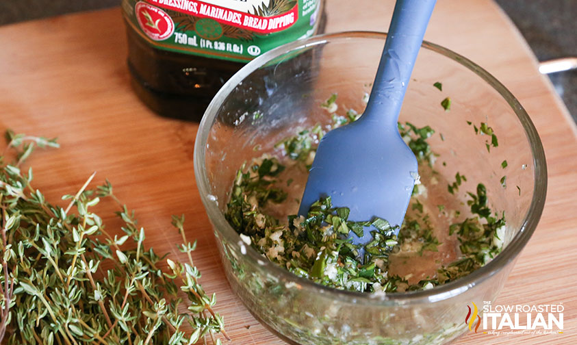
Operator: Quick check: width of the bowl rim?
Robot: About 12.5 cm.
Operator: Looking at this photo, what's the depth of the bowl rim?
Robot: About 30.1 cm.
